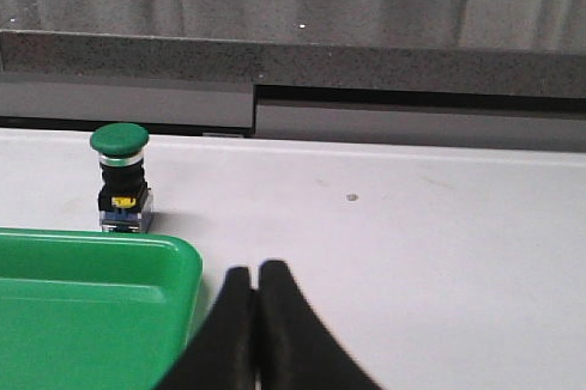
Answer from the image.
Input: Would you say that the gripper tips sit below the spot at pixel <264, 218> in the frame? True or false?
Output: true
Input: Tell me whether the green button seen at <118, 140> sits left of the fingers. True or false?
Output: true
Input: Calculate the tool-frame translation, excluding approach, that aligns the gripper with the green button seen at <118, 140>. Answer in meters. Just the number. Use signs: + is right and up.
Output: (-0.092, -0.060)
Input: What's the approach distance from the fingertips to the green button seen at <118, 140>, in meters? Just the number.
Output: 0.264
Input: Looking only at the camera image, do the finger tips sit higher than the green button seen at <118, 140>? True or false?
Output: false
